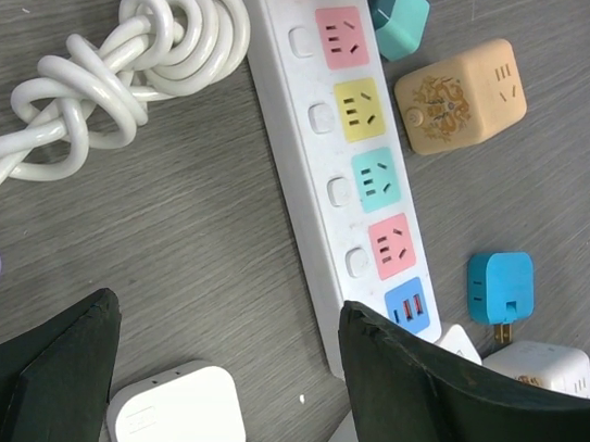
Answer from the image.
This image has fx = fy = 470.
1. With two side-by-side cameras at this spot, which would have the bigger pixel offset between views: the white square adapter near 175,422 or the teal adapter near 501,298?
The white square adapter
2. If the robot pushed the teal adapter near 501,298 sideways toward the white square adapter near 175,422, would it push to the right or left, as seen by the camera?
Left
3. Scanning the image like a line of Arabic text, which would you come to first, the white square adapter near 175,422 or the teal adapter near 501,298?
The teal adapter
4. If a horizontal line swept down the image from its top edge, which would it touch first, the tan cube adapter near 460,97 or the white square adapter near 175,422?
The tan cube adapter
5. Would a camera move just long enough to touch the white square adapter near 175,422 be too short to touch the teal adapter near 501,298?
Yes
